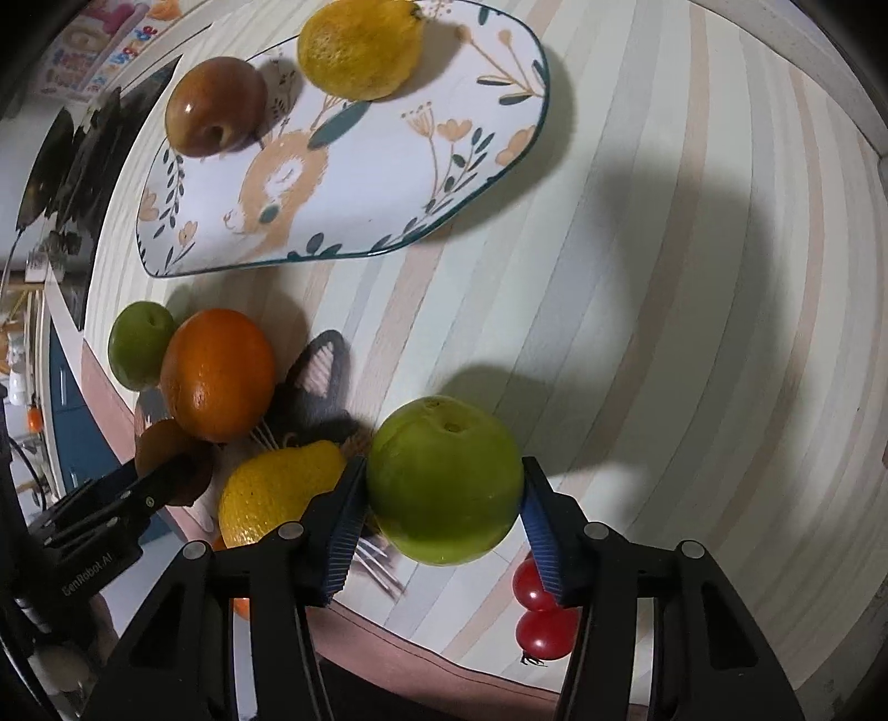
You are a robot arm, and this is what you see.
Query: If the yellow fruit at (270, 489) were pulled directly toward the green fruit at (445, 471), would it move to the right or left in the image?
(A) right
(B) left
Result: A
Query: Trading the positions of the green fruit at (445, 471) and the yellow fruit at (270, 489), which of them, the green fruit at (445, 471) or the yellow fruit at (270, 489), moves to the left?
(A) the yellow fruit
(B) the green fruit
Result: B
